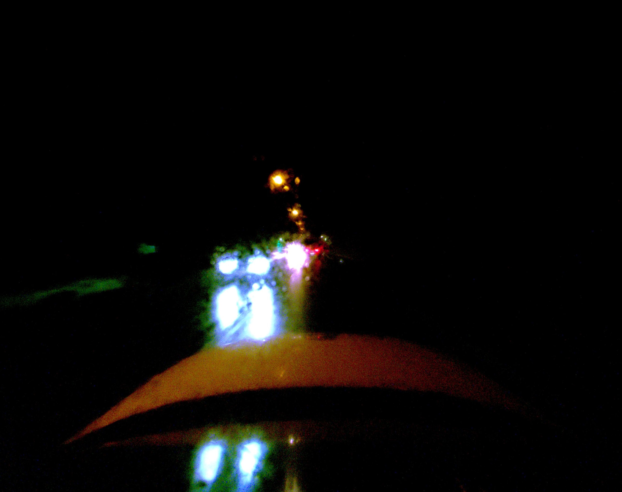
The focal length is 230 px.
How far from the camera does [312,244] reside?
29.1 meters

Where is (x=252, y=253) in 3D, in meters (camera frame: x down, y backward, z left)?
(0.48, -12.63, 3.43)

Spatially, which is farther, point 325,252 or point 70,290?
point 325,252

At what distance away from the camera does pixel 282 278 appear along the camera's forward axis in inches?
431

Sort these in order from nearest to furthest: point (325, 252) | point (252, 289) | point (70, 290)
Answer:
point (70, 290), point (252, 289), point (325, 252)

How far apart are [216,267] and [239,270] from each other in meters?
3.55

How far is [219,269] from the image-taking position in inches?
603

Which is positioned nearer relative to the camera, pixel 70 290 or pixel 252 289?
pixel 70 290

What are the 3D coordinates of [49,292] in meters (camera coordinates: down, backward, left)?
(1.18, -5.81, 6.65)

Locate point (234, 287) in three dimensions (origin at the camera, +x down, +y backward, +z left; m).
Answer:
(2.20, -12.11, 4.23)

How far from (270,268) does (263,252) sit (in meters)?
0.97

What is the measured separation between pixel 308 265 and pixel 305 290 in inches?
814

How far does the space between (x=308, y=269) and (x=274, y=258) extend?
16018 mm

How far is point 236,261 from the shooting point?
1253 cm

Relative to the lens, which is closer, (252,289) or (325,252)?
(252,289)

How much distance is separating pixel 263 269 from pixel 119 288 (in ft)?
20.7

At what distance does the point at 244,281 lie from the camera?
41.1ft

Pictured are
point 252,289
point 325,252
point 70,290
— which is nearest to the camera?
point 70,290

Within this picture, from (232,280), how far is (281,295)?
18.9 feet

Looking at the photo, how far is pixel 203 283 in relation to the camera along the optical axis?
1017 cm

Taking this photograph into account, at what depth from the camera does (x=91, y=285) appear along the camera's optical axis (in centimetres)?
692

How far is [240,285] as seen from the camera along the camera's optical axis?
12388mm

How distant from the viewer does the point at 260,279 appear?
1255 centimetres
